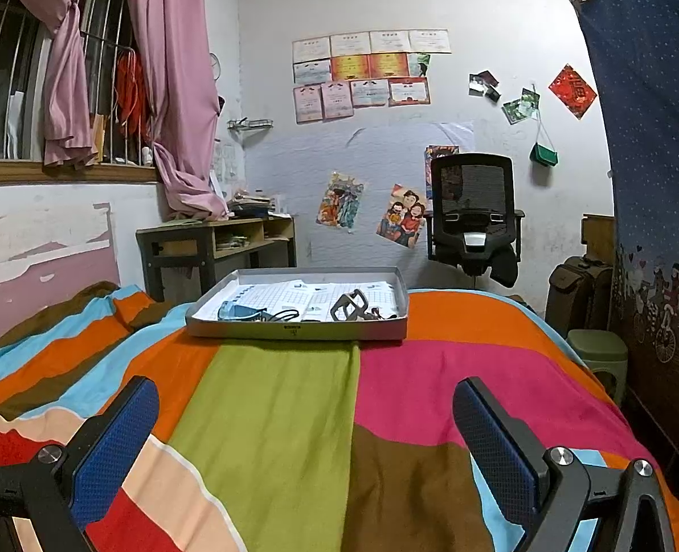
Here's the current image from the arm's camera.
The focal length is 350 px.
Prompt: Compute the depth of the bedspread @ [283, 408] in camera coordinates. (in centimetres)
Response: 41.1 centimetres

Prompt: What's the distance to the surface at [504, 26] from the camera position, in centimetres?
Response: 188.8 centimetres

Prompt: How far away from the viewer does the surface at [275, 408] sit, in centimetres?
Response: 41.2 centimetres

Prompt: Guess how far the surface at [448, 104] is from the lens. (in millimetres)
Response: 2117 millimetres

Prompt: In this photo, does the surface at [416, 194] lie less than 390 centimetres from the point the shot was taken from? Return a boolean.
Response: True

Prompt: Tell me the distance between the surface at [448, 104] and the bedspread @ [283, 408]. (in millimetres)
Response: 2319 millimetres

